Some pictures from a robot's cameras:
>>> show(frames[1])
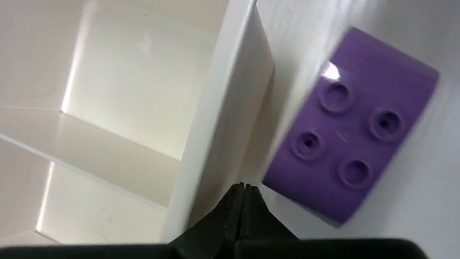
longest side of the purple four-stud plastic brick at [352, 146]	56 mm
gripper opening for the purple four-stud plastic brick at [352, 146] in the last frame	30 mm
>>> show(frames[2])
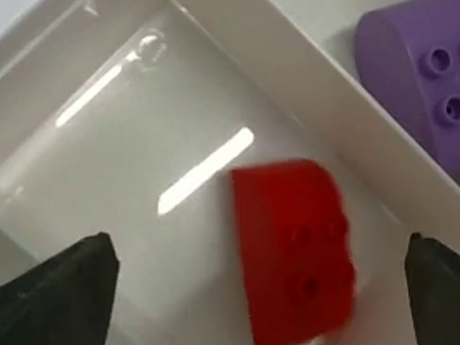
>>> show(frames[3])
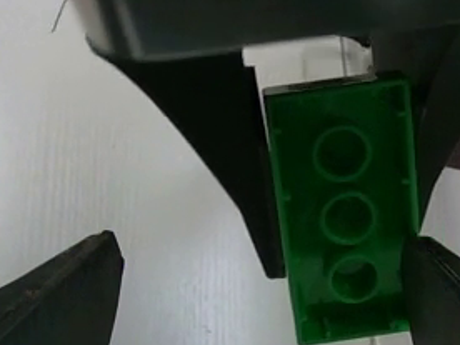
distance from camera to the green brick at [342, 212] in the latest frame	156 mm
